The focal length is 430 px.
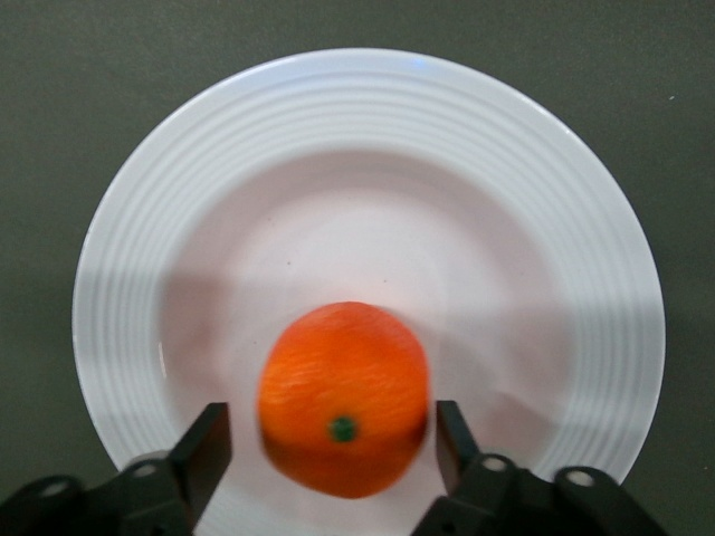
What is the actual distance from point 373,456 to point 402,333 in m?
0.042

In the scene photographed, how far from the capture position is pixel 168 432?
0.589ft

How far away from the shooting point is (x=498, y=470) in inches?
4.21

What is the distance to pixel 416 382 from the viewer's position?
0.142 m

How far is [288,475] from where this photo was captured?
0.142 metres

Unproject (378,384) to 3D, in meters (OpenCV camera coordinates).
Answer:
(0.005, 0.035, 0.136)

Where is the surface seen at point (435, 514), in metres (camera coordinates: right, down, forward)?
(0.015, 0.048, 0.085)

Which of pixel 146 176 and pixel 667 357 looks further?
pixel 667 357

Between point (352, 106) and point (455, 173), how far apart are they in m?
0.043

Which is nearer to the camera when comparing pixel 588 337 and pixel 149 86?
pixel 588 337

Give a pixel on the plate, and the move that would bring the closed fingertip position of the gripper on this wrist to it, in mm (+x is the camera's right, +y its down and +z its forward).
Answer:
(581,268), offset (89, -64, -10)

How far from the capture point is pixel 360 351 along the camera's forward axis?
139 mm

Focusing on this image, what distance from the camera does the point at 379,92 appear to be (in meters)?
0.146

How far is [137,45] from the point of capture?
7.04 inches

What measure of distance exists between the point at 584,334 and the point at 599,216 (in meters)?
0.044

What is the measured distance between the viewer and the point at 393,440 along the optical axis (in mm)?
136

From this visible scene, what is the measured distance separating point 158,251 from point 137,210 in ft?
0.055
